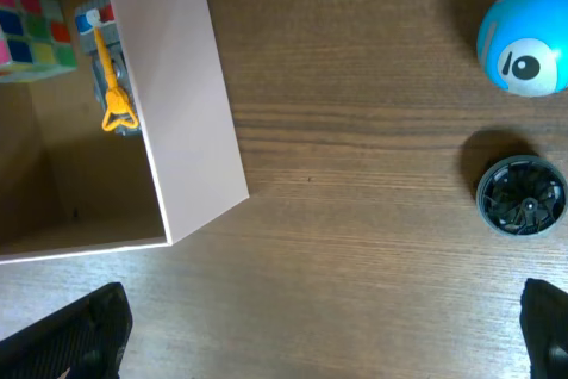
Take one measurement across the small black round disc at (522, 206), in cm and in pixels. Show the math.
Physical size ≈ 4.9 cm
Edges: (522, 155), (522, 235)
Apparent size = 235 - 155 = 80 px
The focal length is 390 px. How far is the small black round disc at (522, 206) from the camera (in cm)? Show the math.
Depth = focal length · physical size / apparent size = 390 · 4.9 / 80 = 23.9 cm
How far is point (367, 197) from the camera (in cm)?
28.0
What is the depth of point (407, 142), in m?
0.27
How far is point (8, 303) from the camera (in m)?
0.39
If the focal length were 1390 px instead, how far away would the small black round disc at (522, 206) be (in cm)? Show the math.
Depth = focal length · physical size / apparent size = 1390 · 4.9 / 80 = 85.1 cm
